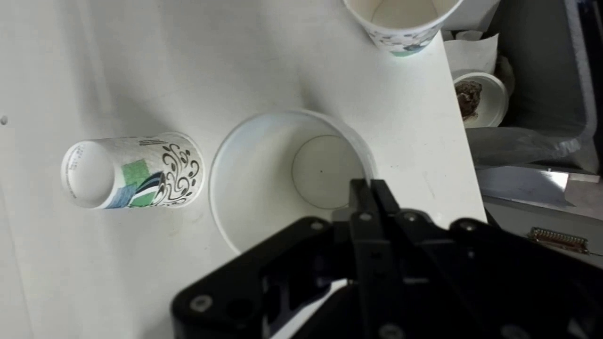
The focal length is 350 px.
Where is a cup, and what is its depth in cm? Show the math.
Position in the image: (137, 171)
Edge pixels: (131, 137), (133, 206)
Apparent span = √((133 - 131)² + (206 - 137)²) = 69 px
Real span ≈ 6.5 cm
Distance from the camera = focal length · real span / apparent span = 350 · 6.5 / 69 = 33.0 cm
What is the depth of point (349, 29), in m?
0.34
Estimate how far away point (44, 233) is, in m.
0.46
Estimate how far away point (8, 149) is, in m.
0.47
